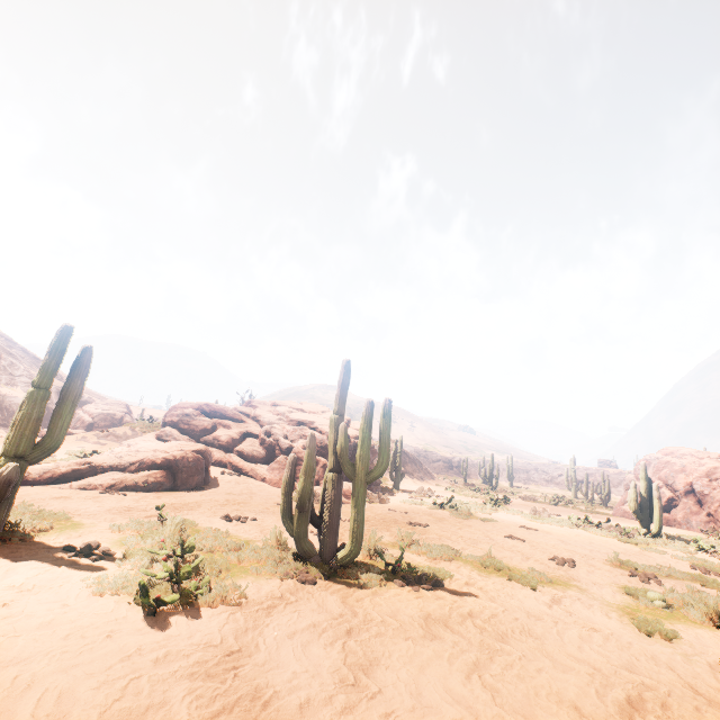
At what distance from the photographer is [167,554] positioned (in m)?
5.61

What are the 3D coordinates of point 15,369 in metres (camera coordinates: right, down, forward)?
(-36.94, 1.02, 38.56)

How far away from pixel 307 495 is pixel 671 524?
82.2 ft

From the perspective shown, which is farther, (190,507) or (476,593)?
(190,507)

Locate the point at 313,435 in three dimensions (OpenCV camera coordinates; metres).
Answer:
(-0.83, 1.35, 6.39)

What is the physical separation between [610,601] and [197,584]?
22.7ft

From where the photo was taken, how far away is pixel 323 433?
18.5 metres

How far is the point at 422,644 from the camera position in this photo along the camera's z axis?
4.09m

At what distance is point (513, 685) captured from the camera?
3.52 m

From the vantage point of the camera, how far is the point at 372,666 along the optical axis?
3.56m

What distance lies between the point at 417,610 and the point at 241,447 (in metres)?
14.1

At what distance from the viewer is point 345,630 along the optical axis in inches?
164

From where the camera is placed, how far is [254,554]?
6.27 meters

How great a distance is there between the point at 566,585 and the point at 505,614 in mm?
2762

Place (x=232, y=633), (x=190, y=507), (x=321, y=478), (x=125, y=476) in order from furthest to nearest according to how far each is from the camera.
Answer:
(x=321, y=478) → (x=125, y=476) → (x=190, y=507) → (x=232, y=633)

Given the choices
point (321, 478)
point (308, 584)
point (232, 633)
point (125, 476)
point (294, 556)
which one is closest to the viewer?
point (232, 633)

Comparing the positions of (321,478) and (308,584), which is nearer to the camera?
(308,584)

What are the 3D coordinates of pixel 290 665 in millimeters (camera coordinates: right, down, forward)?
(-654, 2885, 3400)

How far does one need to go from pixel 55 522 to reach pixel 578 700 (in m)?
8.60

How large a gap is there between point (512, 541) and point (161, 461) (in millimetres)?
11371

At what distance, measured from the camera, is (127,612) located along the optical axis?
4023 mm

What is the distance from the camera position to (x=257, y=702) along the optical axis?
2855mm

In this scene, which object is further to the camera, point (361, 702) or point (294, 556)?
point (294, 556)
